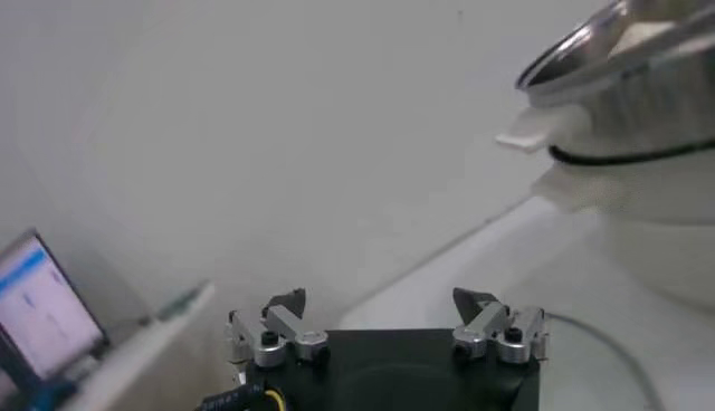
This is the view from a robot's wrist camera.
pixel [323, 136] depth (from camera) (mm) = 633
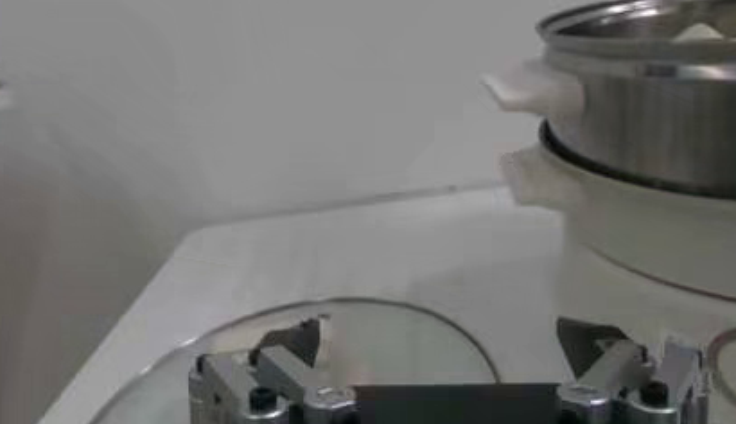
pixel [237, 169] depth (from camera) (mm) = 738
